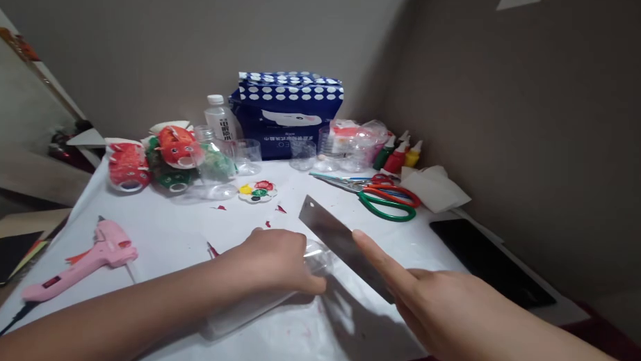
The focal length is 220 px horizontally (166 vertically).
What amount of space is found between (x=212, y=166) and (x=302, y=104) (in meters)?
0.26

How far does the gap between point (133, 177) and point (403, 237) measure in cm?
51.5

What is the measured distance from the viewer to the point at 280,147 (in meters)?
0.54

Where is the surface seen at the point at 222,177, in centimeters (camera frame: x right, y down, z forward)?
(-21.0, -0.8, 44.6)

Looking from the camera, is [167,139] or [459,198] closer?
[167,139]

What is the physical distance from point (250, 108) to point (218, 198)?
10.97 inches

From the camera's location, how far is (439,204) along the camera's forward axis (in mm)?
444

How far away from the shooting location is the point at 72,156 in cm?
163.4

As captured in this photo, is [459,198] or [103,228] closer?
[103,228]

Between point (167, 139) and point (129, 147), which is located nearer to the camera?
point (167, 139)

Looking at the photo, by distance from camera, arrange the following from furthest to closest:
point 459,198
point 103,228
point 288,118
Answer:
point 288,118 → point 459,198 → point 103,228

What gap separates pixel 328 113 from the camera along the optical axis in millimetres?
461

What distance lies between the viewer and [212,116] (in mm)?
477

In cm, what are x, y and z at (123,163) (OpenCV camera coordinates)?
(-40.0, -4.6, 40.2)

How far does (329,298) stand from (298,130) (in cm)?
43.1

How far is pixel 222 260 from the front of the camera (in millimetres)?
217

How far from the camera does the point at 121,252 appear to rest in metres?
0.29

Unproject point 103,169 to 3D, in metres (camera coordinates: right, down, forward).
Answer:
(-0.520, -0.034, 0.470)

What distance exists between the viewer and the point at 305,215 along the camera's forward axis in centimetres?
30.8

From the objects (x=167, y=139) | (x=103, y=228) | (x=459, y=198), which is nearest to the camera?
(x=103, y=228)

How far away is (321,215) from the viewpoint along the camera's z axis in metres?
0.28

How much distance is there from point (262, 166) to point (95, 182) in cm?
38.1

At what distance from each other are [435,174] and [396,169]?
9.1 cm
